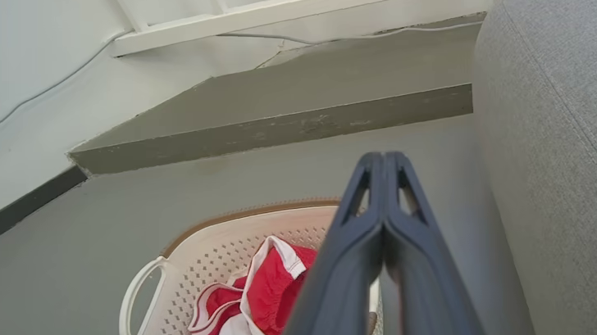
Input: So how far away from us is the spot at pixel 171,32 in this picture?
(A) 53.8 in
(B) 123.1 in
(C) 35.5 in
(D) 81.3 in
Output: (C)
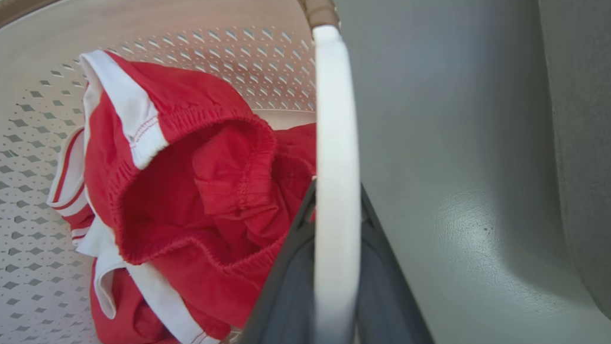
Input: So how far away from us is the spot at pixel 57,80 in this picture?
(A) 5.1 in
(B) 9.2 in
(C) 1.5 in
(D) 2.8 in
Output: (B)
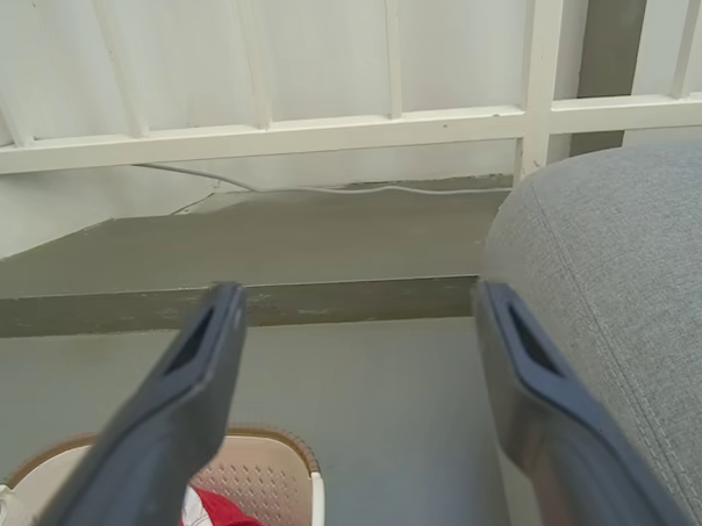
Input: So how far away from us is the spot at pixel 465,517 in this picture?
(A) 35.8 in
(B) 8.9 in
(C) 14.2 in
(D) 22.5 in
Output: (D)
